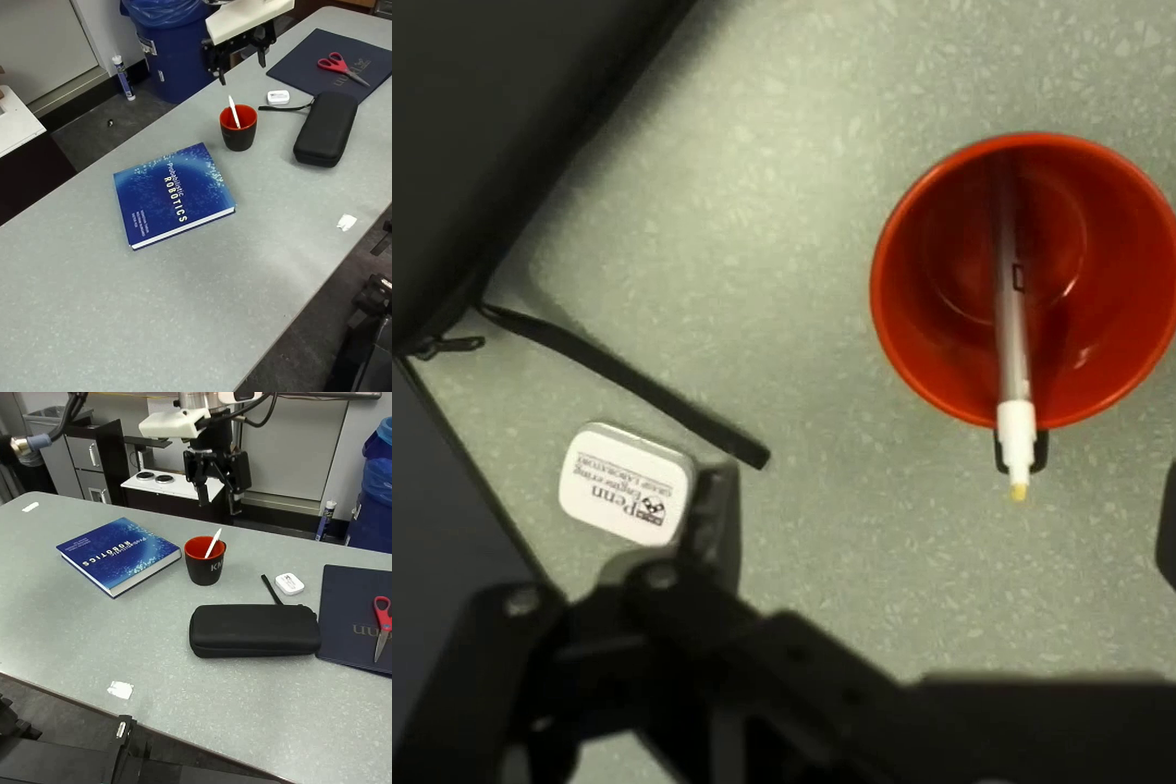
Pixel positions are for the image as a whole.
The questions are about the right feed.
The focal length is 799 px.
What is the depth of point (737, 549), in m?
0.15
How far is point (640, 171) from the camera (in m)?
0.33
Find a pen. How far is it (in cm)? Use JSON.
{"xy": [1013, 336], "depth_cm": 24.8}
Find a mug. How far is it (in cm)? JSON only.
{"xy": [1116, 262], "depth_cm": 26.9}
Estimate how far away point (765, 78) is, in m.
0.30
